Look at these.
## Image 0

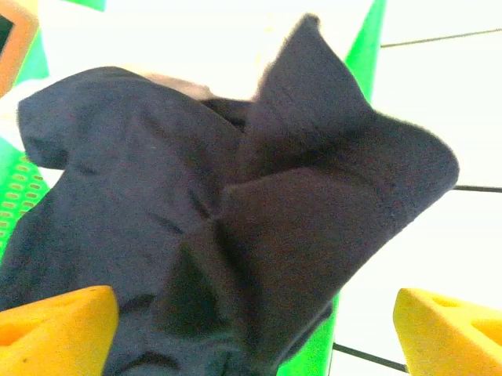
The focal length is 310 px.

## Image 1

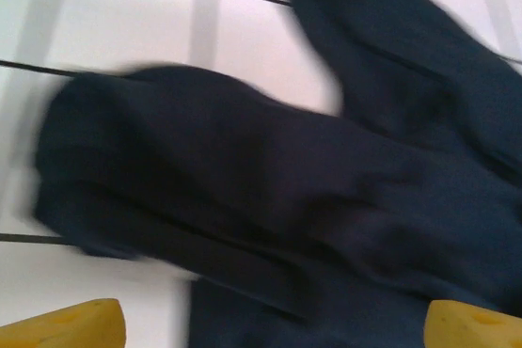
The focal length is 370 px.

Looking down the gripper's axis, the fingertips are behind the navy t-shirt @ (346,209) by 5.3 in.
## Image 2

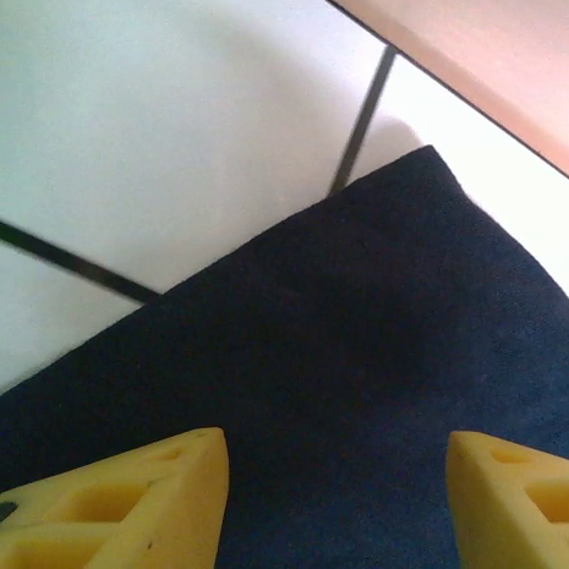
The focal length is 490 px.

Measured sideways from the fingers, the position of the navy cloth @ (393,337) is 0.6 in right.
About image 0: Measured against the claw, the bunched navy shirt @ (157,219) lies left.
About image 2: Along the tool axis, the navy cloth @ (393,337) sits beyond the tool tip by 1.3 in.
